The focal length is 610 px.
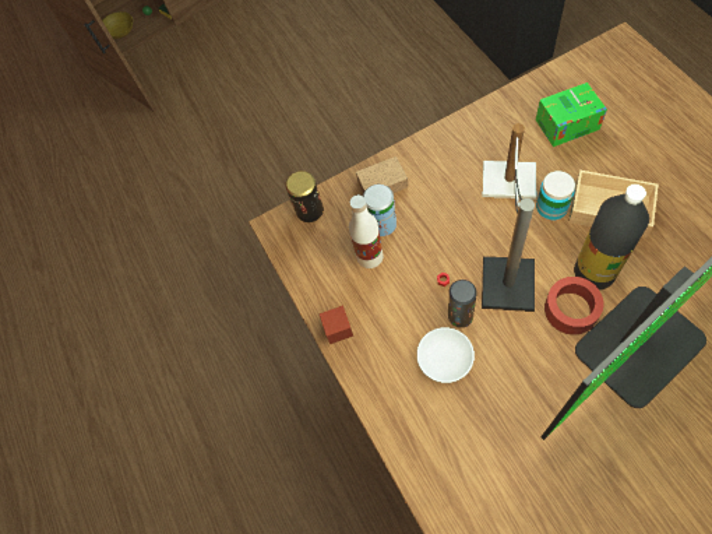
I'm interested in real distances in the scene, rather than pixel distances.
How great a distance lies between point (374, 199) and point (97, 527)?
1.274m

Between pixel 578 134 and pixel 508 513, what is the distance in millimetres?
864

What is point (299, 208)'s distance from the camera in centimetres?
138.2

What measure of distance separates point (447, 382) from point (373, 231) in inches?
13.14

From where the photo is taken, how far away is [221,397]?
191.4cm

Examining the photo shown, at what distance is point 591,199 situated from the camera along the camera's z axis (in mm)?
1373

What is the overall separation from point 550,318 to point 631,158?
18.29 inches

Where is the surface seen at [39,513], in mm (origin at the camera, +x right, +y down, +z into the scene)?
(-915, 713, 1829)

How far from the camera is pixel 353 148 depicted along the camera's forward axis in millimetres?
2269

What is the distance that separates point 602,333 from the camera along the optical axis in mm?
1229

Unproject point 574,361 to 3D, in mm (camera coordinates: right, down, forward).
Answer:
(437, 189, 1222)

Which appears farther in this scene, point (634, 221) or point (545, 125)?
point (545, 125)

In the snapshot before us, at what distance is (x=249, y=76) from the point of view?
2.491 m

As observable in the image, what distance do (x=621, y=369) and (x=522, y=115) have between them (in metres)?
0.662

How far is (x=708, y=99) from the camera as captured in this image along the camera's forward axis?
145.6 cm

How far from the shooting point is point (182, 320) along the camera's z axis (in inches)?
80.52

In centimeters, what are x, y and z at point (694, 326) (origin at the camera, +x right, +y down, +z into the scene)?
(67.7, 11.9, 121.2)

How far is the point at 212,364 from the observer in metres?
1.965

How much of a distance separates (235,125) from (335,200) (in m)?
1.094
